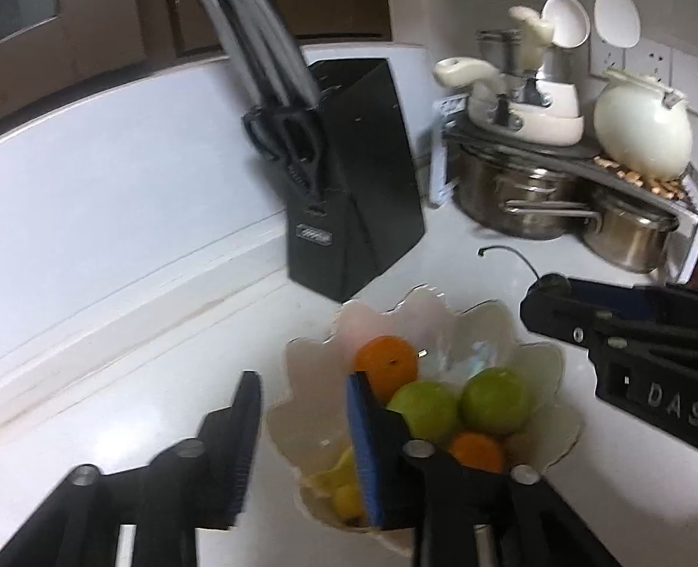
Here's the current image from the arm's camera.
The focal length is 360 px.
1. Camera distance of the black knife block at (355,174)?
About 30.0 cm
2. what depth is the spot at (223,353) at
About 31.7 cm
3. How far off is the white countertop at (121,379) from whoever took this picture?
About 28.7 cm
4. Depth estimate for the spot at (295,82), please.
About 23.1 cm
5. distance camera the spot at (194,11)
About 27.9 cm
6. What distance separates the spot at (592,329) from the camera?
About 10.9 cm
